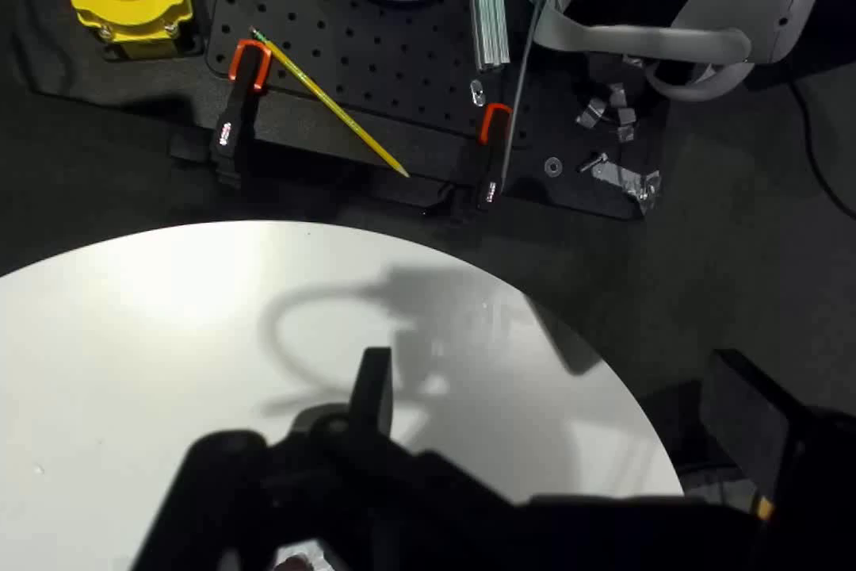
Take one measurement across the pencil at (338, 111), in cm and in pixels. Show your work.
Real size ≈ 19.2 cm
Edge pixels: (250, 27), (407, 177)
Apparent size = sqrt((407 - 250)^2 + (177 - 27)^2) = 217 px
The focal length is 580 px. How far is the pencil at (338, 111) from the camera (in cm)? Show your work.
Depth = focal length * real size / apparent size = 580 * 19.2 / 217 = 51.3 cm
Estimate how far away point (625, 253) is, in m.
1.55
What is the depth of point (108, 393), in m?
0.52
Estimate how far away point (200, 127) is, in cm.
51.9
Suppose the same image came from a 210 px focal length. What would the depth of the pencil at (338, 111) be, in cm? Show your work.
Depth = focal length * real size / apparent size = 210 * 19.2 / 217 = 18.6 cm
